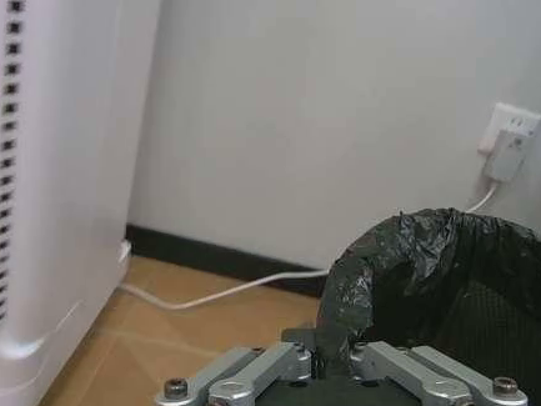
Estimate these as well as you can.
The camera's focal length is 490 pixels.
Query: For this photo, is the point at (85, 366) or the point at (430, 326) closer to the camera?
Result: That would be the point at (430, 326).
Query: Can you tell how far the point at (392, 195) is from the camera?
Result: It's roughly 34 inches from the lens.
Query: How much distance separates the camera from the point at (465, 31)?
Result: That's 31 inches.
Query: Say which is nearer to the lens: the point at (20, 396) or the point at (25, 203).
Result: Closer: the point at (25, 203)
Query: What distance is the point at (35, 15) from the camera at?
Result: I'd estimate 14 inches.
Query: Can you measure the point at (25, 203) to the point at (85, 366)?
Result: That's roughly 13 inches.
